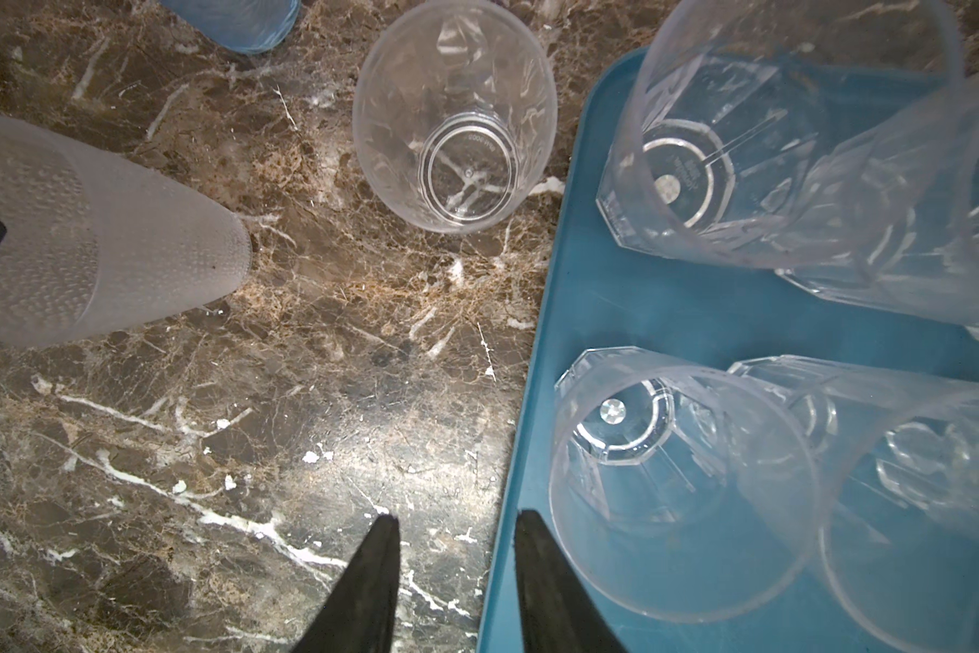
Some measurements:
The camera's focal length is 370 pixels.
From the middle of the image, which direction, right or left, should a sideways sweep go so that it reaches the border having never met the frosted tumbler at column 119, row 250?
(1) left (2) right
2

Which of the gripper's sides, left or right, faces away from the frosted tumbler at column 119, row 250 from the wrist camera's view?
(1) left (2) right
2

